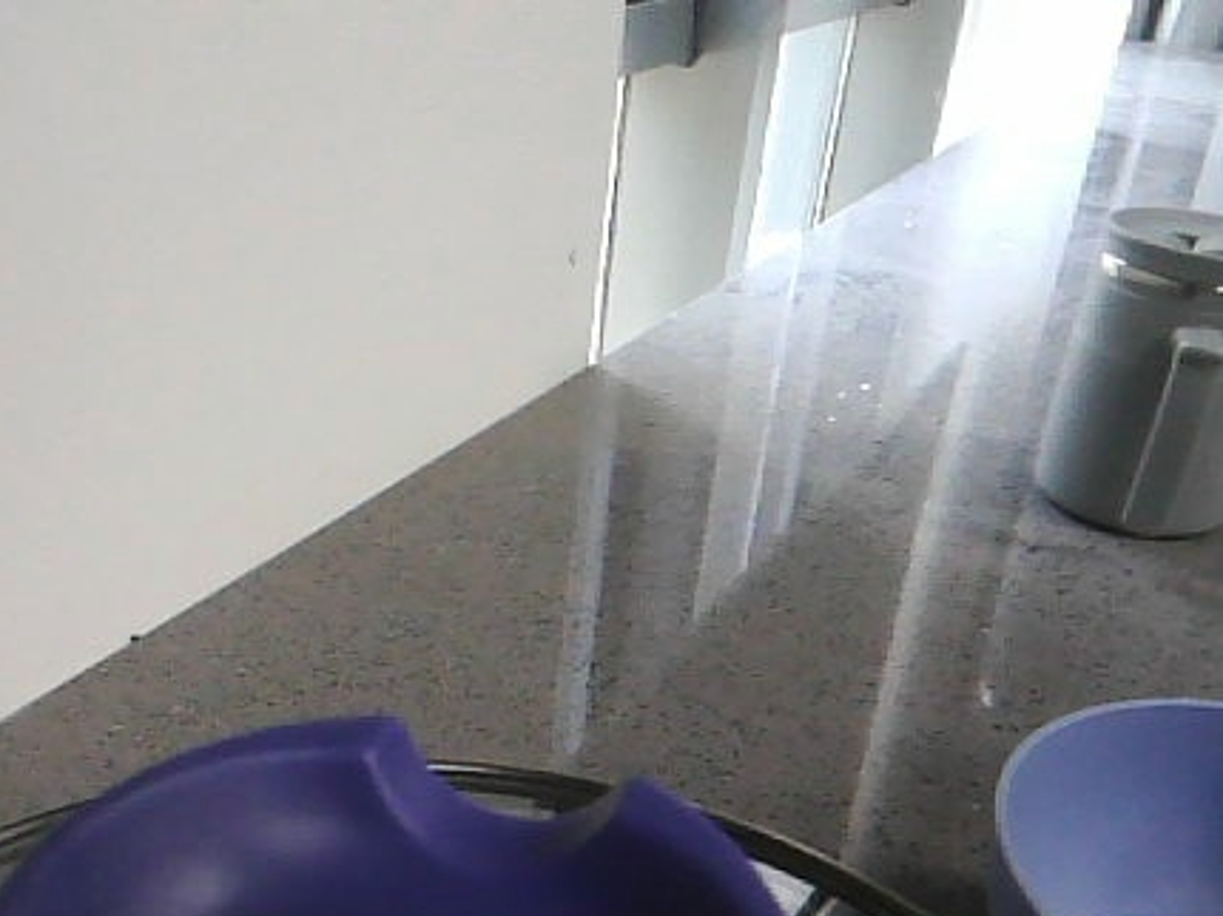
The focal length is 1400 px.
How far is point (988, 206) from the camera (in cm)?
108.4
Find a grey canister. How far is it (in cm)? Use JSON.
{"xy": [1190, 314], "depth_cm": 56.0}
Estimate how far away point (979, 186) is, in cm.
113.8
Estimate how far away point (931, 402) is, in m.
0.724
